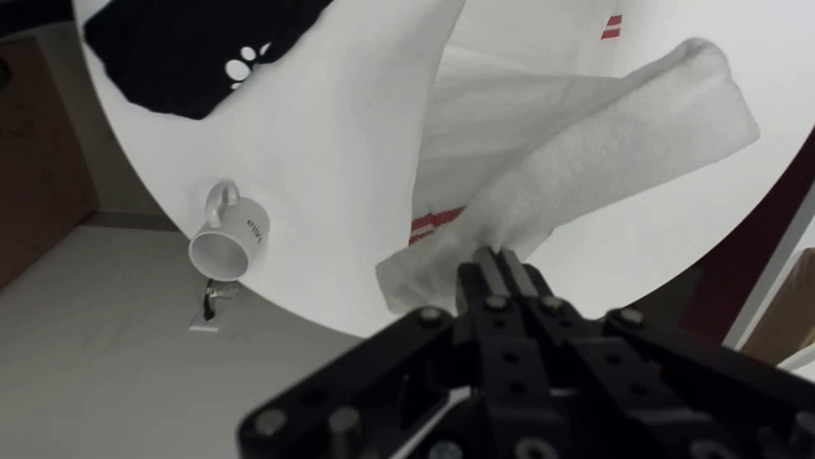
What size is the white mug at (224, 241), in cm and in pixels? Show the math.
Physical span: about 12.0 cm
Edge pixels: (207, 276), (246, 198)
Span in the image = sqrt((246 - 207)^2 + (276 - 198)^2) = 87 px
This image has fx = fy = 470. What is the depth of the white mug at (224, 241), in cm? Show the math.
Distance = focal length * physical span / span in the image = 470 * 12.0 / 87 = 64.8 cm
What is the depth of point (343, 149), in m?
0.631
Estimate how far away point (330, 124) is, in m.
0.612
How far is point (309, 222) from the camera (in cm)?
69.9
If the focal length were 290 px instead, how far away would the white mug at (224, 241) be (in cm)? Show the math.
Distance = focal length * physical span / span in the image = 290 * 12.0 / 87 = 40.0 cm
